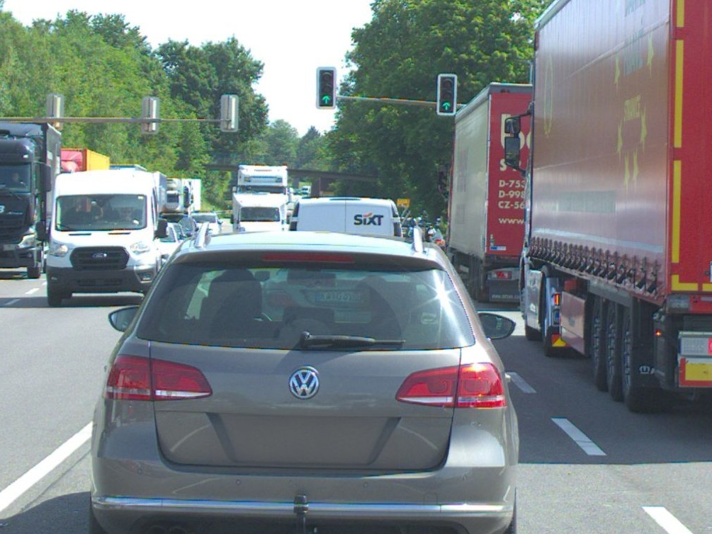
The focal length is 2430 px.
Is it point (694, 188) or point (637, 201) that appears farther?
point (637, 201)

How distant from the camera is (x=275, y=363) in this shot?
9131 mm

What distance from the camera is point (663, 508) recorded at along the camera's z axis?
13.2 m

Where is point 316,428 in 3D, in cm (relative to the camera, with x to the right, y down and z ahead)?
(-15, 60, 912)

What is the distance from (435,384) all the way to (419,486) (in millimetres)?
382

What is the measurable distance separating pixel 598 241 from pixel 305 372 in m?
15.0

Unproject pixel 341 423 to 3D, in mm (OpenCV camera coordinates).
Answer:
(-54, 581, 9061)

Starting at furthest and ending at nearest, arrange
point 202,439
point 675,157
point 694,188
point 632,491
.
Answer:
point 675,157 > point 694,188 > point 632,491 > point 202,439

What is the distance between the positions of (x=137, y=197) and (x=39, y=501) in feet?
108

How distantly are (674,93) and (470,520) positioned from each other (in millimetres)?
9199

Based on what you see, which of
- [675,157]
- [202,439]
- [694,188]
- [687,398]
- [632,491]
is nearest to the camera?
[202,439]

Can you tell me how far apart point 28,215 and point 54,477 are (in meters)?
46.5

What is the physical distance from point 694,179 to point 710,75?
2.75 ft

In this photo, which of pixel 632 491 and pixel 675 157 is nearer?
pixel 632 491

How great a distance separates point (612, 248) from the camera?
891 inches

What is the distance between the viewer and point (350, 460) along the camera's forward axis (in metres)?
9.06

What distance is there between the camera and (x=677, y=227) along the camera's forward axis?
1707cm

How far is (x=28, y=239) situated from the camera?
198 ft

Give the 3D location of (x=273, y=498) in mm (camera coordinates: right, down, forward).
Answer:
(-307, 850, 8966)

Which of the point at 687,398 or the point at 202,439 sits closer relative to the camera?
the point at 202,439

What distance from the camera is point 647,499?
1363 centimetres

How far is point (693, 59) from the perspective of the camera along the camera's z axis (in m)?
16.6

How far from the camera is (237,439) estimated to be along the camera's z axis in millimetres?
9115
